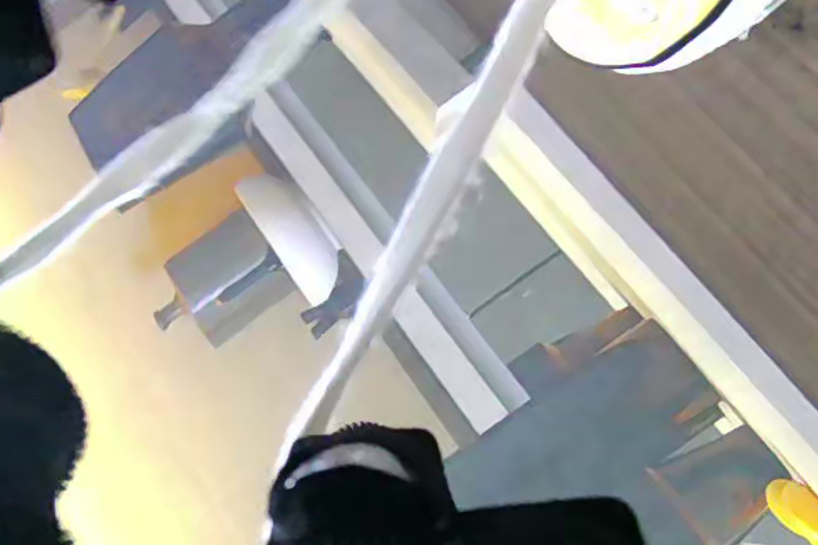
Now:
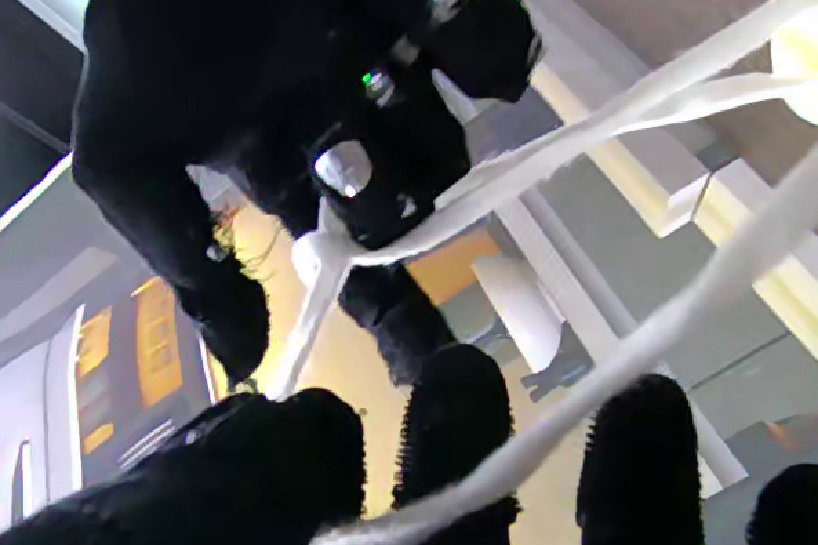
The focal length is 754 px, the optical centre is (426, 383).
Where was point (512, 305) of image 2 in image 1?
[284, 232]
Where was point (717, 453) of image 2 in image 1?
[500, 378]
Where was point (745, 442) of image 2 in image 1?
[525, 365]
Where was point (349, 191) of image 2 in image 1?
moved
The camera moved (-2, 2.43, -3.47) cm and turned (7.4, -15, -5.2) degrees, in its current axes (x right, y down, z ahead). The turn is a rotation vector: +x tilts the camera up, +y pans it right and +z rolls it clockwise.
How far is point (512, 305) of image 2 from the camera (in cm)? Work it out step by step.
Match in image 1: (284, 232)
Lens distortion: small
Without the rotation = (284, 232) rotated by (-7.4, 15, 5.2) degrees = (493, 330)
Parallax in y = 330 − 305 = 25 px
Pixels from centre = 330 − 383 = -53 px
Depth = (focal length × move down − pixels from centre × move ahead) / parallax = (754 × 2.43 − (-53) × (-3.47)) / 25 = (1832.22 − 183.91) / 25 = 1648.31 / 25 = 65.9 cm
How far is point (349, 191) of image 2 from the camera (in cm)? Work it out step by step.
Match in image 1: it moved, so can't triangulate
Depth by eye ≈ 18.2 cm
